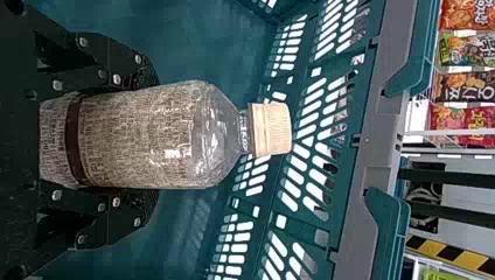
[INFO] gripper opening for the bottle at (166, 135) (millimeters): 60
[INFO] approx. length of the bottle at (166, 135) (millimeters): 130
